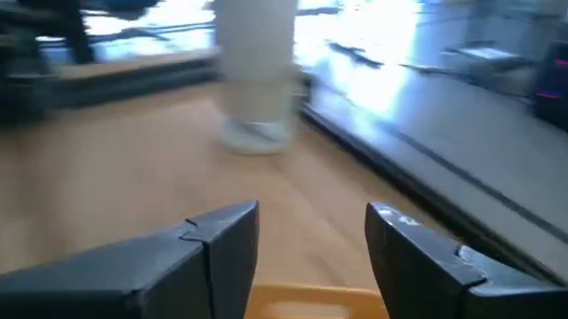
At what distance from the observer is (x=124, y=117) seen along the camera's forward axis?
512 mm

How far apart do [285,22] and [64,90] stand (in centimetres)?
37.4

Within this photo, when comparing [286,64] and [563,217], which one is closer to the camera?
[286,64]

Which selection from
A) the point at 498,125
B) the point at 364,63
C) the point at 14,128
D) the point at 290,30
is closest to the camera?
the point at 290,30

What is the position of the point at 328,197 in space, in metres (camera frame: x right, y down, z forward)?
(0.050, 0.042, 0.395)

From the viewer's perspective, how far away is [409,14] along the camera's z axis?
13.346ft

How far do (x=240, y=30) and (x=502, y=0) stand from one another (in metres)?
3.840

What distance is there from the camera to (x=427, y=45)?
3.453 metres

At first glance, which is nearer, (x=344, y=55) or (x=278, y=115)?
(x=278, y=115)

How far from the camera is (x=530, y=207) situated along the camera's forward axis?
1.787m

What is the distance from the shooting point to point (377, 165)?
432 millimetres

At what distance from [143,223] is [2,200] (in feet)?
0.512

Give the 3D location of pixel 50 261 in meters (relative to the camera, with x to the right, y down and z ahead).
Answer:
(-0.206, 0.090, 0.306)

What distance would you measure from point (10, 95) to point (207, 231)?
1.762 feet

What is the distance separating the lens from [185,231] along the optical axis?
0.256 feet

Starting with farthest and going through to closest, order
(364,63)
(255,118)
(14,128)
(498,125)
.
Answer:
1. (364,63)
2. (498,125)
3. (14,128)
4. (255,118)

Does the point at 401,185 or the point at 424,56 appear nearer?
the point at 401,185

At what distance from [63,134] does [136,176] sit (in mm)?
149

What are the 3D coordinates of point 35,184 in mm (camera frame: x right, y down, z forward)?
(-276, 28, 385)

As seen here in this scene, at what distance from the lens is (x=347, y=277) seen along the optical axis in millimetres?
309

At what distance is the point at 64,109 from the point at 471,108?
2.744m

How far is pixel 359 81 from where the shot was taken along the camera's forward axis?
2.844 m

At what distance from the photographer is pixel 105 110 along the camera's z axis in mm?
523
